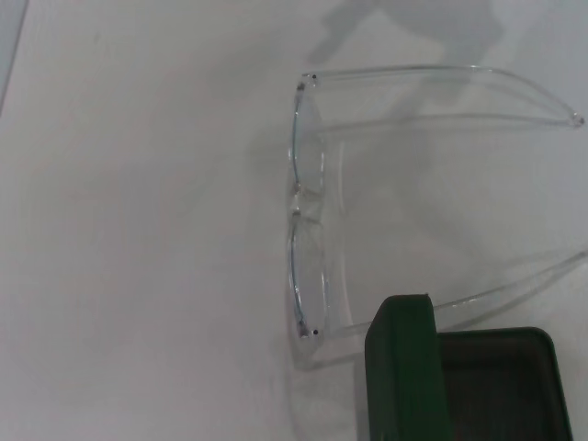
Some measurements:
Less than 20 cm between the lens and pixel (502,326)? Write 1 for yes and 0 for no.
0
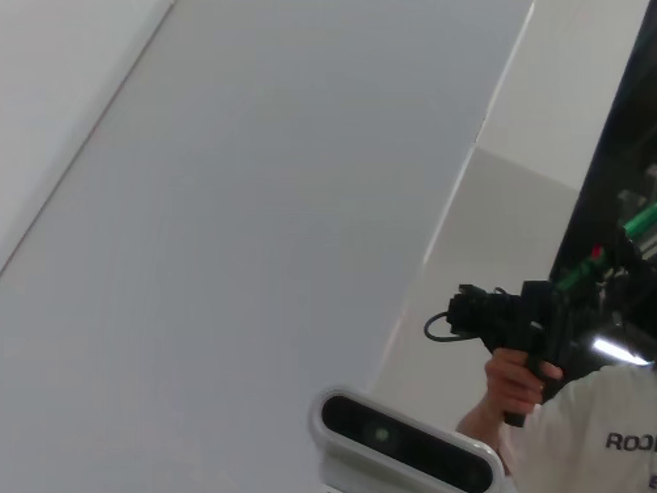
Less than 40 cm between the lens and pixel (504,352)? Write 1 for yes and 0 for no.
0
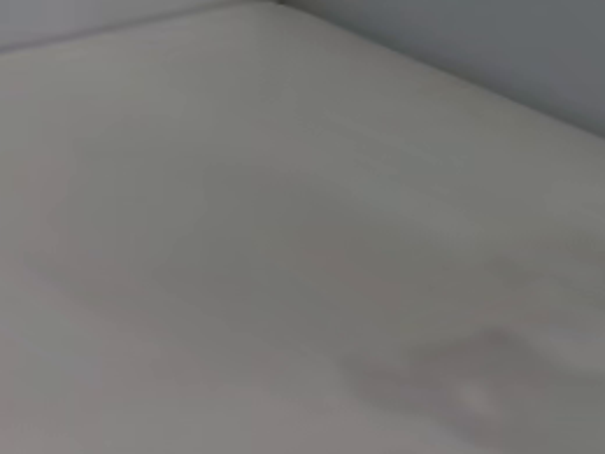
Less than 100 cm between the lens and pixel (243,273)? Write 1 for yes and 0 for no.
1
